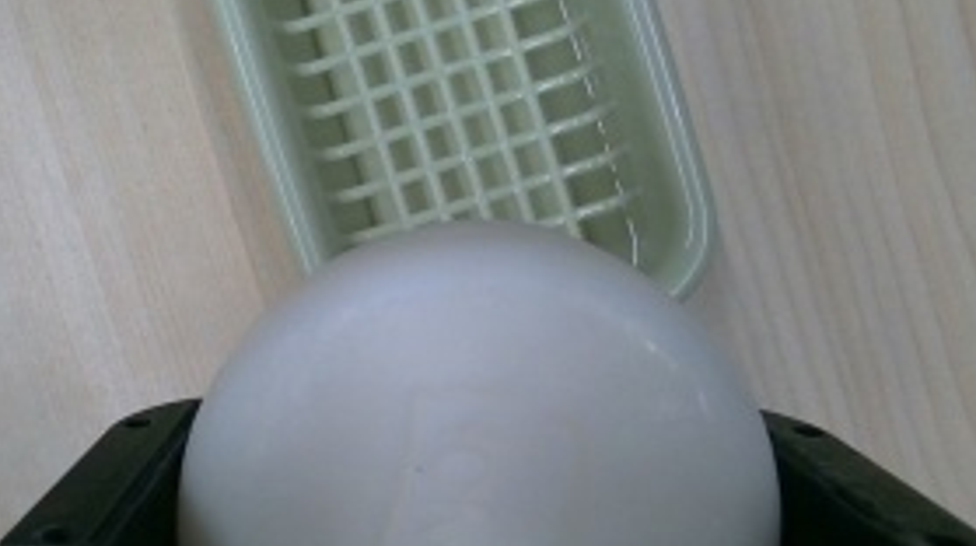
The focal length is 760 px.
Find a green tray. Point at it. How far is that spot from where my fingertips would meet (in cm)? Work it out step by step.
Where the fingertips would meet: pixel (443, 435), depth ≈ 11.2 cm
Green tray: pixel (673, 236), depth ≈ 15.4 cm
Ahead = object depth - fingertip depth = 15.4 - 11.2 = 4.2 cm
Right of the fingertips ≈ 5.0 cm
Down from the fingertips ≈ -3.8 cm
Straight-line distance = √(ahead² + right² + down²) = √(4.2² + 5.0² + (-3.8)²) = 7.6 cm
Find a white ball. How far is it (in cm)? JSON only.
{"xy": [477, 512], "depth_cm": 7.1}
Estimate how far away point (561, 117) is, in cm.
16.8
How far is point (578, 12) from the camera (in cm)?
16.1
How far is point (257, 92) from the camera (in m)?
0.15
